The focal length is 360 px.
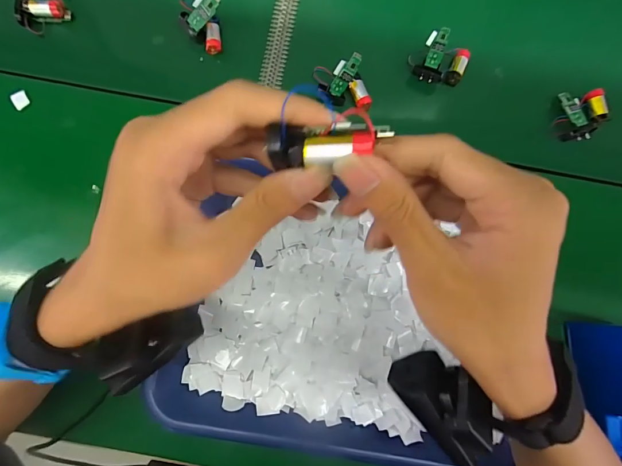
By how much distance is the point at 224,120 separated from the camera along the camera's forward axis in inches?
5.43

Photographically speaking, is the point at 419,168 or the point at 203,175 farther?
the point at 203,175

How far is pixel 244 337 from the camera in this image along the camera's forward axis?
33.5cm

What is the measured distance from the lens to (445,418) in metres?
0.193

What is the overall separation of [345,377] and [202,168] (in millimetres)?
236

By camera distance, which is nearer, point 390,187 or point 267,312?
point 390,187

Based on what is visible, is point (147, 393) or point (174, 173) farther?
point (147, 393)

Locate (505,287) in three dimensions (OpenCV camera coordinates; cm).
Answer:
(7.5, 2.1, 13.7)

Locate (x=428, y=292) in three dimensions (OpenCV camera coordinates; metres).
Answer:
(0.051, 0.026, 0.154)

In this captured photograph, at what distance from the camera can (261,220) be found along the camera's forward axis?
0.500 feet

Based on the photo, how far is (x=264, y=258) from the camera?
0.351 meters

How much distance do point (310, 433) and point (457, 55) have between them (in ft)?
1.352

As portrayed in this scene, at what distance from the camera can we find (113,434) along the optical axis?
30.6 centimetres

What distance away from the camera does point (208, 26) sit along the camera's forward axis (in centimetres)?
38.7

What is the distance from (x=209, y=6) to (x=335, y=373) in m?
0.384

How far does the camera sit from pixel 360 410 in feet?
1.042

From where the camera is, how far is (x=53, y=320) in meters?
0.177

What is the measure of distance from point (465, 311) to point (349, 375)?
20.5 cm

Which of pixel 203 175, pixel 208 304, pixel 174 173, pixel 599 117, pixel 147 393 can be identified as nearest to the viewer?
pixel 174 173

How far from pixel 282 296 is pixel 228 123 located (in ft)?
0.736

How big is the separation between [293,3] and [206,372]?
407 mm

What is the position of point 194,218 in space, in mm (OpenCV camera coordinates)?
(-49, -6, 152)

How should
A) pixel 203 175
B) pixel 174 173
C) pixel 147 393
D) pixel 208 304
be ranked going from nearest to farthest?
pixel 174 173, pixel 203 175, pixel 147 393, pixel 208 304
